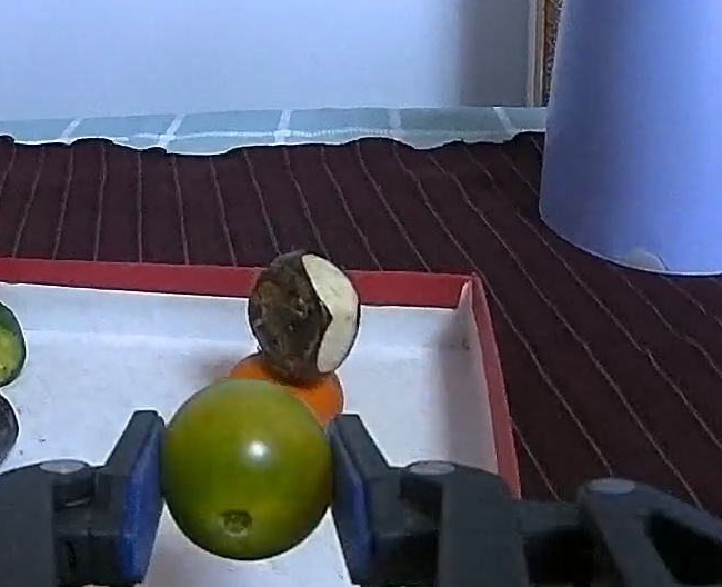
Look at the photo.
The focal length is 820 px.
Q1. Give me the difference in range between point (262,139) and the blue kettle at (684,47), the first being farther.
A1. approximately 23.3 centimetres

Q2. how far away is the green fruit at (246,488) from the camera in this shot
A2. approximately 12.2 centimetres

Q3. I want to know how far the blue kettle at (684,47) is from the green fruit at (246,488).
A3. approximately 34.3 centimetres

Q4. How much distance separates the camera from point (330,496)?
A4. approximately 12.9 centimetres

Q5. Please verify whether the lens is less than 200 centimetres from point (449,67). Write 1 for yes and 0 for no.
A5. 1

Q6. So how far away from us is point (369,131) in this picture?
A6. approximately 62.5 centimetres

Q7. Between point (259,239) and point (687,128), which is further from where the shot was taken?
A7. point (259,239)

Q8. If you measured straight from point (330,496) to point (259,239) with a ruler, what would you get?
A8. approximately 33.1 centimetres

